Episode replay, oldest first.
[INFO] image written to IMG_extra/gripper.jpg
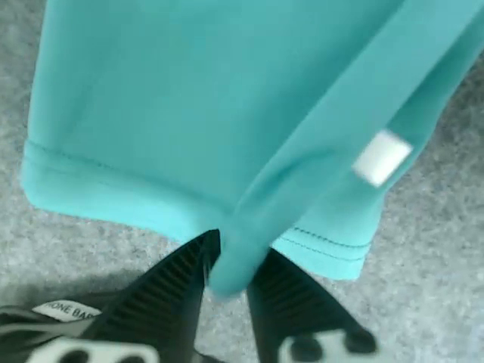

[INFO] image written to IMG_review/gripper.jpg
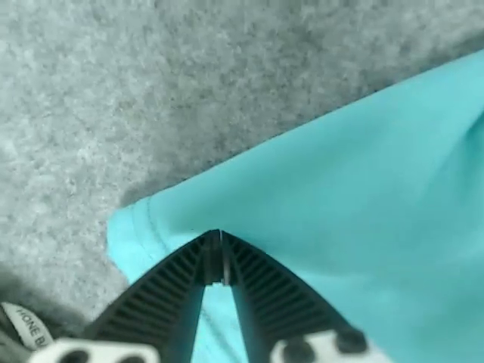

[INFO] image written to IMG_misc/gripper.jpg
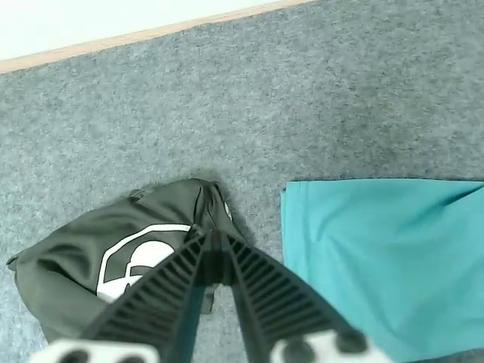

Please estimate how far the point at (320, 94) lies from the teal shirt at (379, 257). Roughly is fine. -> Around 6 inches.
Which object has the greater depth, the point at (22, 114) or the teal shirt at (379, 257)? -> The point at (22, 114).
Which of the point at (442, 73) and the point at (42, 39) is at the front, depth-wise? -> The point at (442, 73).
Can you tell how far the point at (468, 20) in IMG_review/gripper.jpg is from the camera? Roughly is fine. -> Around 4 inches.
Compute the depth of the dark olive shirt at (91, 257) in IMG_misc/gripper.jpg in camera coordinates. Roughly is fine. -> Around 11 inches.
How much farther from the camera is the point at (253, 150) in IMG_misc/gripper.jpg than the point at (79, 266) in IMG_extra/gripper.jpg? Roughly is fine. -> 6 inches.
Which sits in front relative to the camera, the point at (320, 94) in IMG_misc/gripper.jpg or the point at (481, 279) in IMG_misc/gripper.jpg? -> The point at (481, 279) in IMG_misc/gripper.jpg.
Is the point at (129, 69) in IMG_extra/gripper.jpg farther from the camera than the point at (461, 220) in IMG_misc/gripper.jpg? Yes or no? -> No.
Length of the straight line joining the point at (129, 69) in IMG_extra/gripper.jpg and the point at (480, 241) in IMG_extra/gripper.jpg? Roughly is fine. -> Around 7 inches.
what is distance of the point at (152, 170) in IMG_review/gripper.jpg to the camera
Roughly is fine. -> Around 5 inches.
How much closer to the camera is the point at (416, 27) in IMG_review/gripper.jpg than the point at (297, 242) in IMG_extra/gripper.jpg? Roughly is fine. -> 1 inch.
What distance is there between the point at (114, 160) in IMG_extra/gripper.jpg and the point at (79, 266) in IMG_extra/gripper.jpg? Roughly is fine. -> Around 3 inches.
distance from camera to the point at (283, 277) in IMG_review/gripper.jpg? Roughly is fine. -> Around 4 inches.
